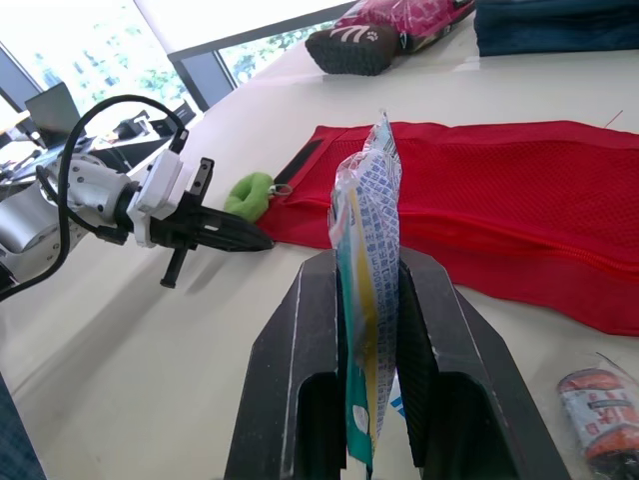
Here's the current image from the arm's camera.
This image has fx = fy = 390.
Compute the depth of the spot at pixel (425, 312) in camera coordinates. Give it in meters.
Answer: 0.064
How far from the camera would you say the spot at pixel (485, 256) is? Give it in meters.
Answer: 0.259
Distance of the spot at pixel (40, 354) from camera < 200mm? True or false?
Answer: false
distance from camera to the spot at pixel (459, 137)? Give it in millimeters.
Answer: 363
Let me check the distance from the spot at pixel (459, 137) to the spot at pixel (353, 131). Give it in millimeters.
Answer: 136
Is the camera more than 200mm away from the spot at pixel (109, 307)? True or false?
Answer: true
